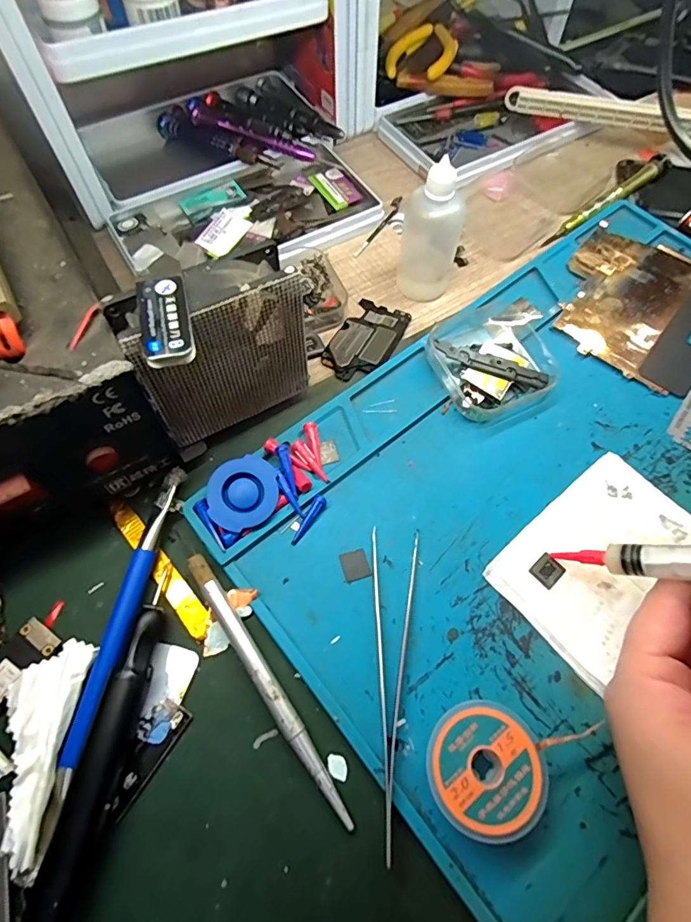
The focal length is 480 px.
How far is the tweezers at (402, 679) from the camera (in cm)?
21.0
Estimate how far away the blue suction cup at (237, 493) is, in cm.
24.1
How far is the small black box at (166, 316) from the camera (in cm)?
18.9
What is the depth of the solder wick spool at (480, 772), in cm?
19.1
